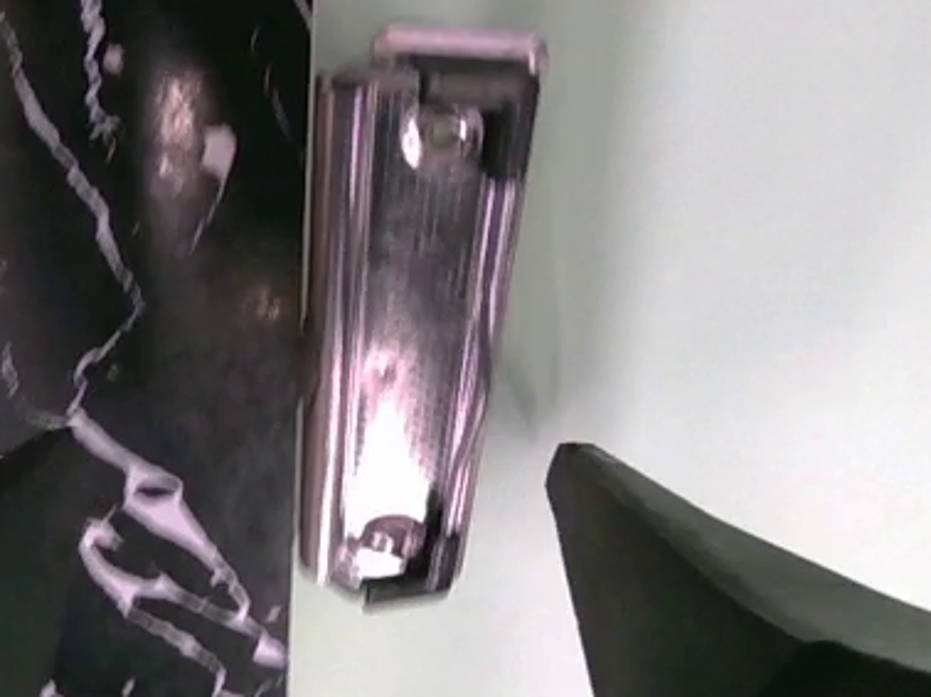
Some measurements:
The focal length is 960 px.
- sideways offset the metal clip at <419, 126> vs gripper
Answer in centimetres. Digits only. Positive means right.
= 1.3
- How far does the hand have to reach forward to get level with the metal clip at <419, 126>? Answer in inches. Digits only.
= 0.8
